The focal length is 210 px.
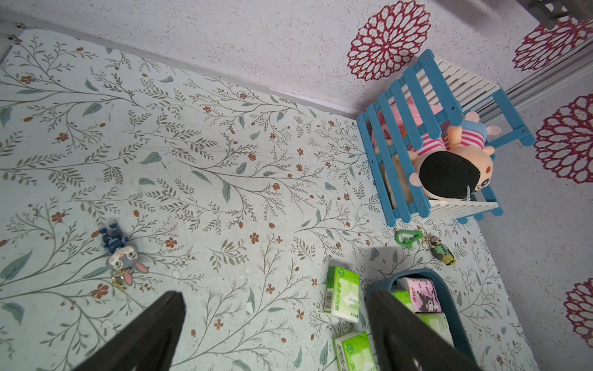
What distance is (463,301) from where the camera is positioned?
499 mm

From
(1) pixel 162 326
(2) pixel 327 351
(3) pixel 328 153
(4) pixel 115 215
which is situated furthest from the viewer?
(3) pixel 328 153

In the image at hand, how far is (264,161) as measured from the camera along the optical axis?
1.405 feet

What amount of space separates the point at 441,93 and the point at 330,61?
0.794 ft

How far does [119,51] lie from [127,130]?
0.565ft

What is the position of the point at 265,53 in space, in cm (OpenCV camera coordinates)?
(-3.8, -27.4, 46.8)

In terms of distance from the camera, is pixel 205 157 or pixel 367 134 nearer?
pixel 205 157

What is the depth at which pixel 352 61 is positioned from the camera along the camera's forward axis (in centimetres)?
50.2

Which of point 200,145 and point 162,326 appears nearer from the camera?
point 162,326

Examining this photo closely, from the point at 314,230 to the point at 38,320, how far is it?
0.384 meters

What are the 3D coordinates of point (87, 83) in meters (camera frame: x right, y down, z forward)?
(-0.330, -0.160, 0.351)

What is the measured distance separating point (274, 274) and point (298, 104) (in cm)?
38.7

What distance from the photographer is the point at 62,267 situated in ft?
0.827

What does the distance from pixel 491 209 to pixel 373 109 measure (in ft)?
1.273

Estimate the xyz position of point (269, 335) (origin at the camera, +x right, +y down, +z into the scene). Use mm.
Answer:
(-20, 213, 311)

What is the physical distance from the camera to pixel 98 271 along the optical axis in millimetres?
264

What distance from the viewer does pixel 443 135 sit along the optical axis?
527 millimetres

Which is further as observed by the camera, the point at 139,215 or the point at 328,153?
the point at 328,153

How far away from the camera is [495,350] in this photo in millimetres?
477

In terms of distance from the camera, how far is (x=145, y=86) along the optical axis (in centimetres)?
39.1

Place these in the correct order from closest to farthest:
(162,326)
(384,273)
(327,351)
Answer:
(162,326)
(327,351)
(384,273)

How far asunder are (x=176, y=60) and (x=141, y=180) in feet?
0.906

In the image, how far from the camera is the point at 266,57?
1.555 feet
